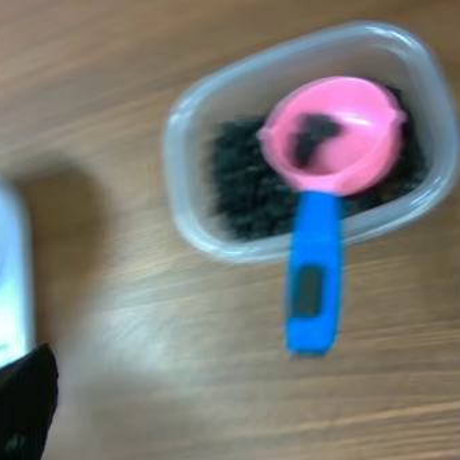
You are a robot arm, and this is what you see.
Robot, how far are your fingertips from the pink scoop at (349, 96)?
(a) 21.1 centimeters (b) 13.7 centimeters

(a) 21.1 centimeters

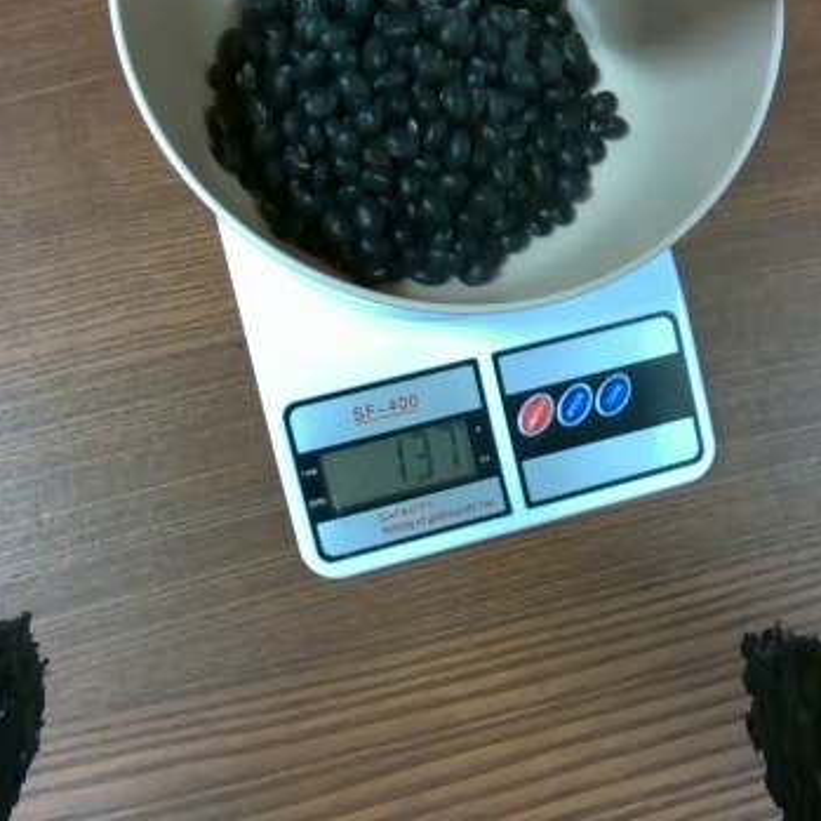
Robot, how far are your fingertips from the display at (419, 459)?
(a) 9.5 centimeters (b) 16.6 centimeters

(b) 16.6 centimeters

